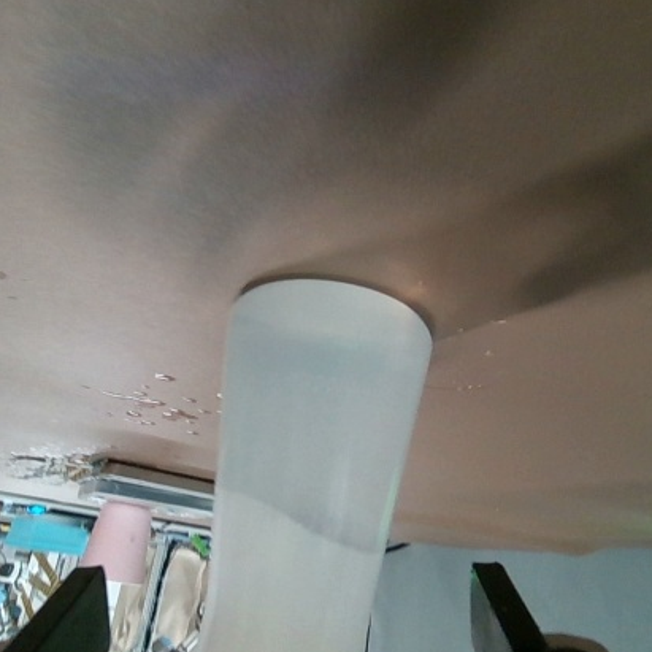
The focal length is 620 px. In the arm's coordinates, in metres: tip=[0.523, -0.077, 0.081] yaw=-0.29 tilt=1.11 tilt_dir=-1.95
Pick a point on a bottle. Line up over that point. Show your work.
Bottle: at (314, 503)
Going straight down, the gripper lands at: (324, 381)
Error right in the picture ≈ 0.003 m
Error up in the picture ≈ -0.006 m
Picture right, in the arm's axes = (cos(yaw), sin(yaw)) = (cos(-0.29), sin(-0.29)) = (0.958, -0.286)
Picture up, in the arm's axes = (-sin(yaw), cos(yaw)) = (0.286, 0.958)
Move = error right × picture right + error up × picture up = 0.003 × (0.958, -0.286) + (-0.006) × (0.286, 0.958) = (0.001, -0.007) m
Goal = tip + move = (0.523, -0.077) + (0.001, -0.007) = (0.524, -0.084) m
Distance to move = √(0.001² + (-0.007)²) = 0.007 m
Lined up to begin with (within 0.02 m)? 0.007 < 0.02, so yes
